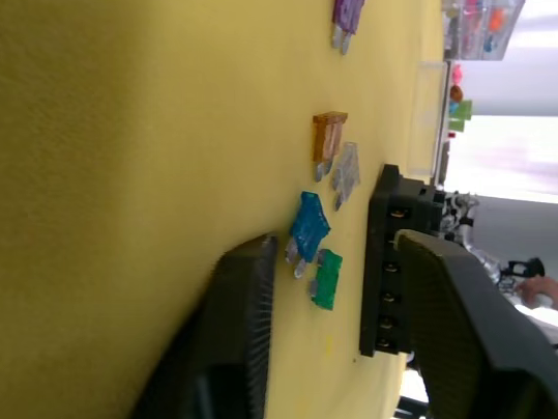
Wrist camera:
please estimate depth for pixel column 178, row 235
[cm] Around 6.8 cm.
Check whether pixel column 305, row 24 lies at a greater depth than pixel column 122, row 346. yes
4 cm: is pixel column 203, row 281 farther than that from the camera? yes
